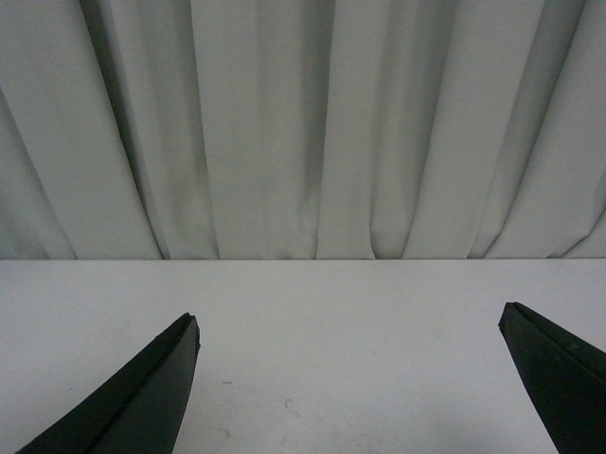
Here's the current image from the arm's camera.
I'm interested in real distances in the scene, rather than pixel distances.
- Next, the distance between the point at (337, 245) and the point at (15, 366). Roughly is fine. Reply in plain English.
- Measured point to point, the point at (337, 245) and the point at (15, 366) are 40 centimetres apart.
- Next, the distance between the point at (187, 161) and the point at (61, 332). Roughly is fine. Reply in plain English.
- Measured point to point, the point at (187, 161) and the point at (61, 332) are 25 centimetres apart.
- Next, the distance between the point at (536, 130) and the point at (39, 156). Roughly is fine. Reply in plain English.
- Measured point to point, the point at (536, 130) and the point at (39, 156) are 60 centimetres apart.
- Find the distance between the point at (39, 156) and the camera. Roughly is fine. Reply in plain English.
- In camera coordinates, the point at (39, 156) has a depth of 45 centimetres.
